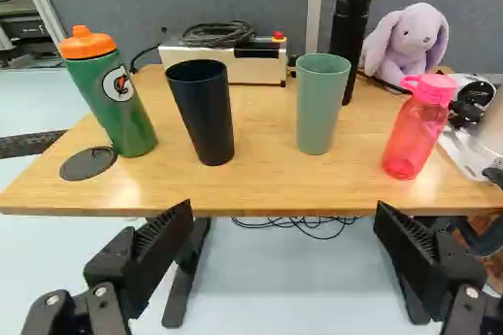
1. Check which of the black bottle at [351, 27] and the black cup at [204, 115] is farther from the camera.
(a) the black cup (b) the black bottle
b
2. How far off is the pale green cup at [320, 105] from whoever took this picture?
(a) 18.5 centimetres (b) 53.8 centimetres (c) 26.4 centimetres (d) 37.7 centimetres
d
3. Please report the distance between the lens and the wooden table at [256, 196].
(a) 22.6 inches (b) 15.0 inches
b
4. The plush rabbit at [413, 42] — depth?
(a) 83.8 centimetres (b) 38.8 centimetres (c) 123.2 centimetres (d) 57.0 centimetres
d
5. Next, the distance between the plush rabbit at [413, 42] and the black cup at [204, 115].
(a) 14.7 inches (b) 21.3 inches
b
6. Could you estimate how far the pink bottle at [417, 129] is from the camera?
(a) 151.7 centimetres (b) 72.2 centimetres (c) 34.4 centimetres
c
